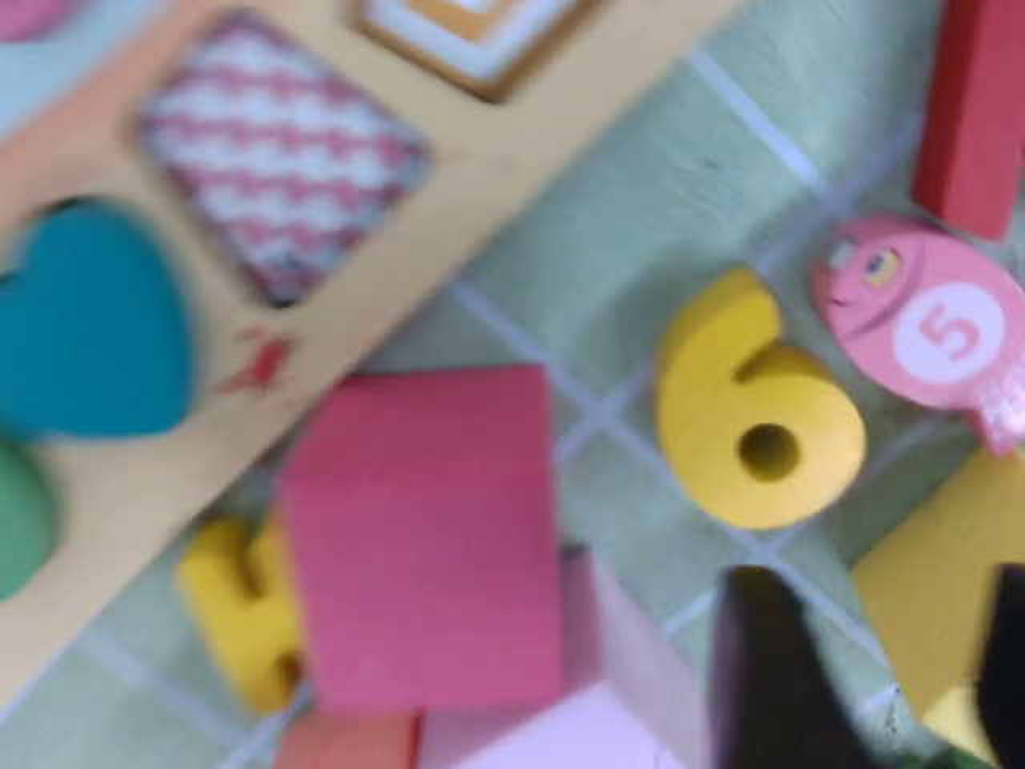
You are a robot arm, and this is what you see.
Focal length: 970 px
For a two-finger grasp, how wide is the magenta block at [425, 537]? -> ~1.4 inches
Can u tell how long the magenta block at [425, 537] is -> ~2.0 inches
